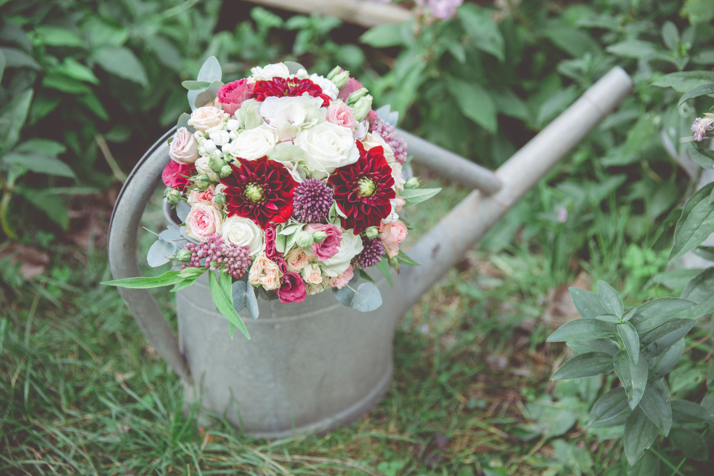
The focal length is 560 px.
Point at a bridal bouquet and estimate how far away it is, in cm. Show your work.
Location: (284, 190)
Edges: (107, 282), (404, 145)
Span in pixels = sqrt((404 - 107)**2 + (282 - 145)**2) = 327 px
Actual span ~ 30.9 cm
Distance = focal length * actual span / span in pixels = 560 * 30.9 / 327 = 52.9 cm
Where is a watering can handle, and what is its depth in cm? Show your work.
Location: (127, 252)
Edges: (144, 154), (181, 377)
Span in pixels = sqrt((181 - 144)**2 + (377 - 154)**2) = 226 px
Actual span ~ 24.0 cm
Distance = focal length * actual span / span in pixels = 560 * 24.0 / 226 = 59.5 cm
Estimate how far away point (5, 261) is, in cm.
94.5
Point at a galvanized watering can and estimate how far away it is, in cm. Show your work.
Location: (323, 331)
Edges: (180, 374), (630, 88)
Span in pixels = sqrt((630 - 180)**2 + (374 - 88)**2) = 533 px
Actual span ~ 69.0 cm
Distance = focal length * actual span / span in pixels = 560 * 69.0 / 533 = 72.5 cm
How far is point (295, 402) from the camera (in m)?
0.719
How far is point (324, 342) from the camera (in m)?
0.683
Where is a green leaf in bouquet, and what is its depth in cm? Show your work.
Location: (148, 280)
Edges: (99, 283), (184, 277)
Span in pixels = sqrt((184 - 99)**2 + (283 - 277)**2) = 85 px
Actual span ~ 7.9 cm
Distance = focal length * actual span / span in pixels = 560 * 7.9 / 85 = 52.0 cm
